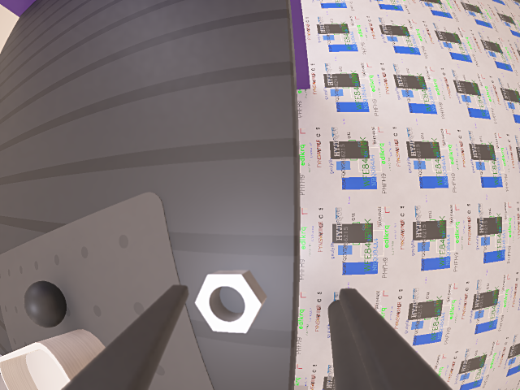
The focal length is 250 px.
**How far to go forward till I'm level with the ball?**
Ignoring sideways offset, the ball is ahead of the fingertips along the gripper's pointing direction by 2.2 centimetres.

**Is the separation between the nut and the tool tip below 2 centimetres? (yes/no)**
no

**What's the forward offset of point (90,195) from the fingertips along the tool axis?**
The axial distance from the jaws to point (90,195) is 8.0 centimetres.

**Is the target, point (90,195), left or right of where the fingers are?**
The lateral correction needed for point (90,195) is to the left.

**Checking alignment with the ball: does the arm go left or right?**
The ball lies to the gripper's left.

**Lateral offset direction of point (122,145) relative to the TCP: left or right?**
To center on point (122,145), the arm must translate left.

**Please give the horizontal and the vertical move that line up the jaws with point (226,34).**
You point straight at point (226,34) after moving 3.0 centimetres left and 14.6 centimetres up.

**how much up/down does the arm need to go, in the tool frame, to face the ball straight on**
To line the gripper up with the ball in its own frame, it must move 5.4 centimetres down.

